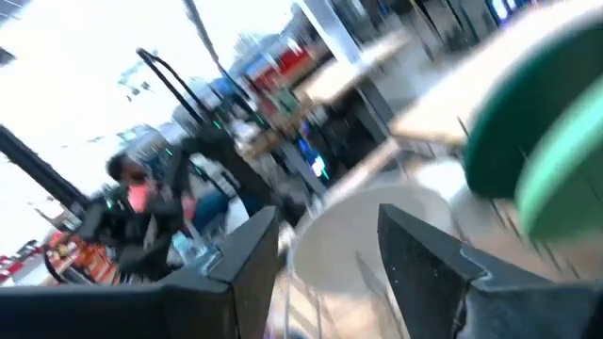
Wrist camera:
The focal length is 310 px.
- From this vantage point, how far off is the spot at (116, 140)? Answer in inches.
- 149.6 in
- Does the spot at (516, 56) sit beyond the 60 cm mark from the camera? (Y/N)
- Y
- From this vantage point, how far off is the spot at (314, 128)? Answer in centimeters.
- 298.2 cm
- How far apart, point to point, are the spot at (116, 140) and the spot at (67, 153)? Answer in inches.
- 20.8 in
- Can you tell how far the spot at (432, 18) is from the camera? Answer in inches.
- 151.3 in
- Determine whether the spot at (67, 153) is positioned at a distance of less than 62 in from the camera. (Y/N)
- N
